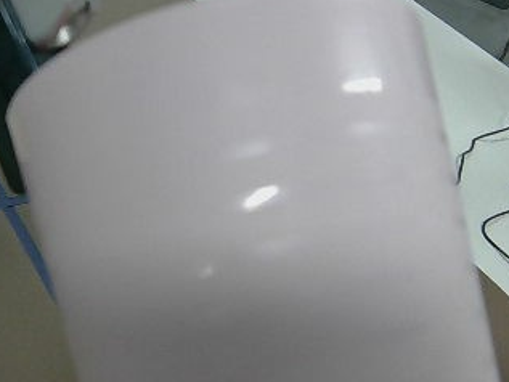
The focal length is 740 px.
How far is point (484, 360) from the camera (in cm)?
12.0
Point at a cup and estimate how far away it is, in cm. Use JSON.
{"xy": [265, 257], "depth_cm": 10.3}
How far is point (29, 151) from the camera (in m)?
0.127
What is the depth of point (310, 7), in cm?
11.3
